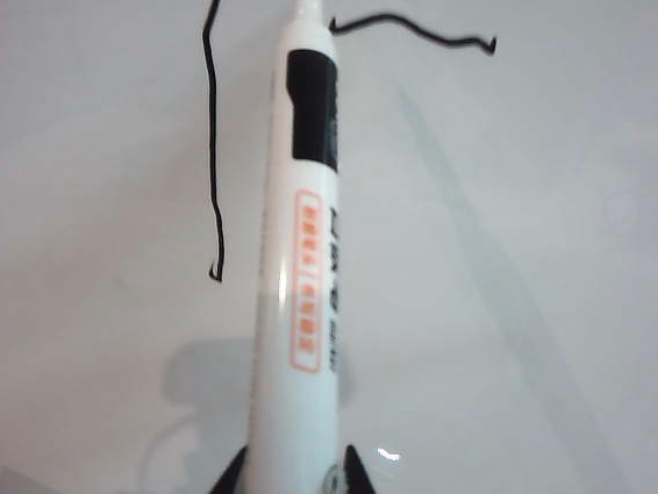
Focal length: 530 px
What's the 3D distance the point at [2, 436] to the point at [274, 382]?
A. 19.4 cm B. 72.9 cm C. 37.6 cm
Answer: C. 37.6 cm
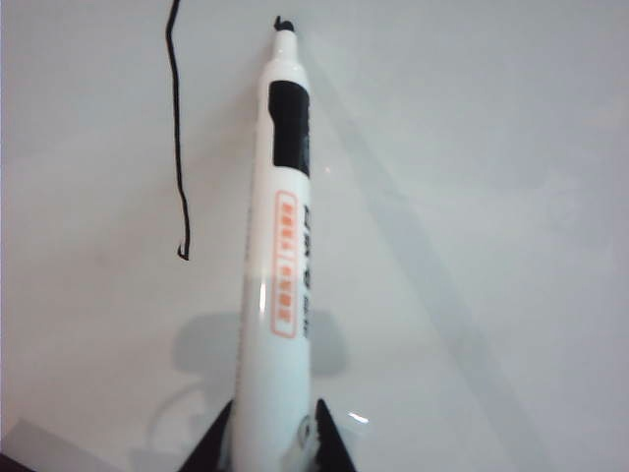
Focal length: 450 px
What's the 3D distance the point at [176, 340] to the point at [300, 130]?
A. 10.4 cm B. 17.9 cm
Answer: B. 17.9 cm
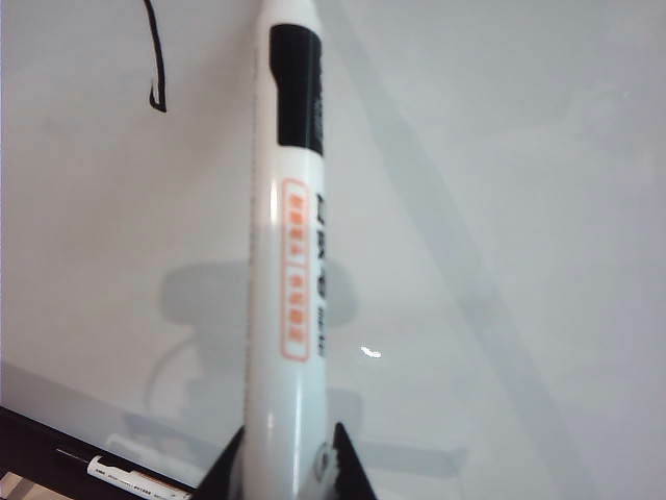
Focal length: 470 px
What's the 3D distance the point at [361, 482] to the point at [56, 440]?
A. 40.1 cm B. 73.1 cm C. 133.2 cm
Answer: A. 40.1 cm
